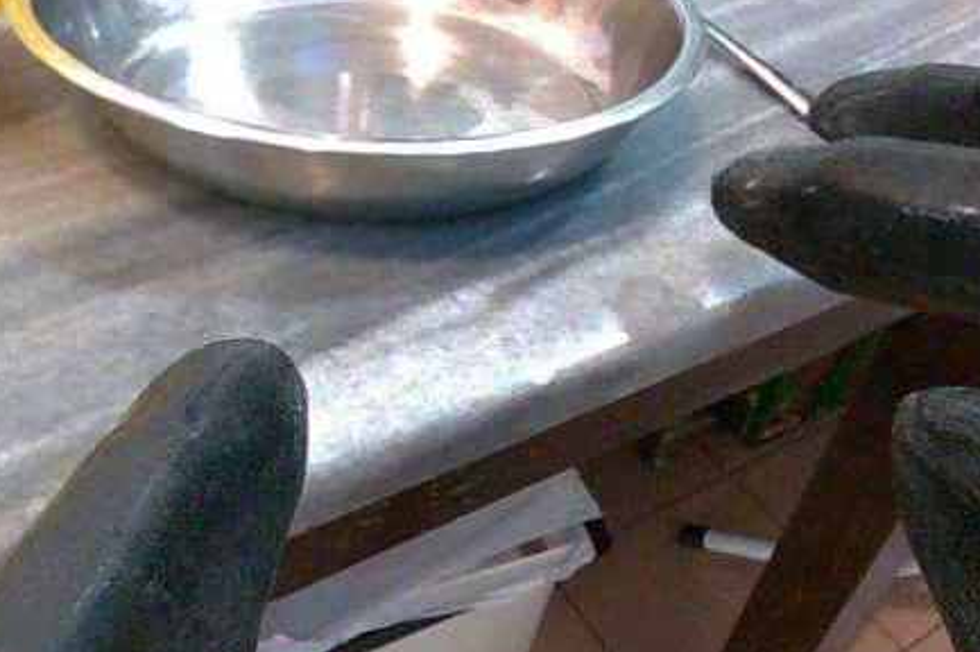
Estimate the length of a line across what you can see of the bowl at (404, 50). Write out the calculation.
Actual size ≈ 15.1 cm
Edge pixels: (12, 26), (696, 69)
Size in the image = √((696 − 12)² + (69 − 26)²) = 685 px
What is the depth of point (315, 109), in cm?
24.1
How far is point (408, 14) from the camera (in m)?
0.271
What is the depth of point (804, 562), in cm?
63.5
